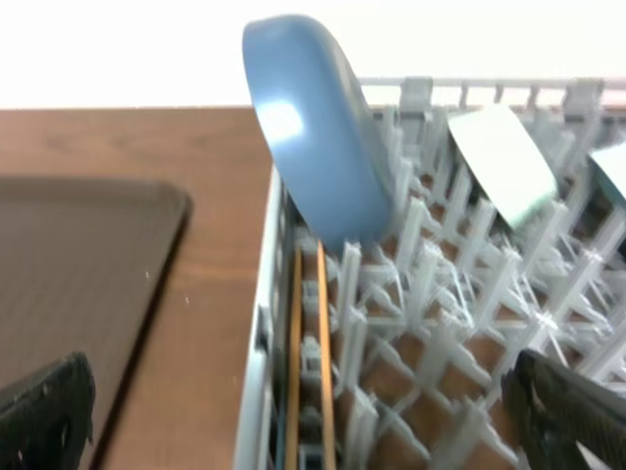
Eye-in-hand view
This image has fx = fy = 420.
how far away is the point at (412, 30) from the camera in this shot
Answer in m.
Close to 0.550 meters.

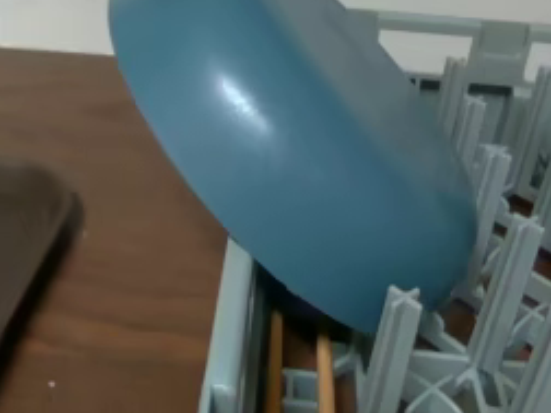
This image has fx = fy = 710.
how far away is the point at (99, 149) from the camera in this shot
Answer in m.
Close to 0.472 meters.

